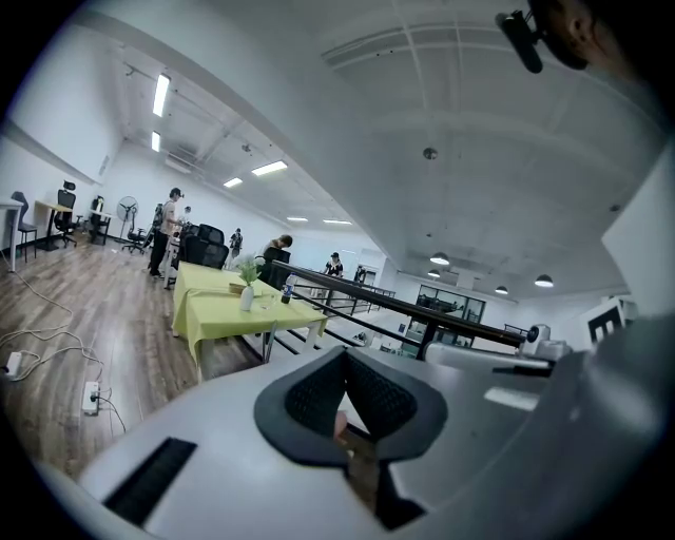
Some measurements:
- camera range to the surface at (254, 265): 0.8 m.
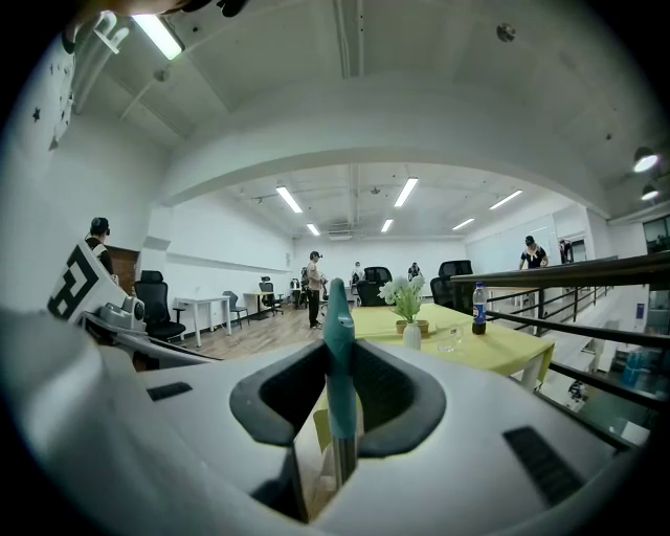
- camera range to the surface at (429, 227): 5.3 m.
